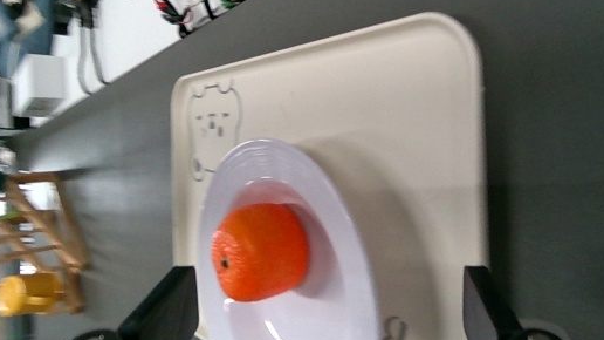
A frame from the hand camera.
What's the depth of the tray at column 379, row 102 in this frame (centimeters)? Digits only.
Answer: 29.1
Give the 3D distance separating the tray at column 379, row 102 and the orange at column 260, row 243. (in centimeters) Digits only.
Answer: 12.5
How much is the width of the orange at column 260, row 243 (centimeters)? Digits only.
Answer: 6.5
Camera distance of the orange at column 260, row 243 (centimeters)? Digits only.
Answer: 30.7
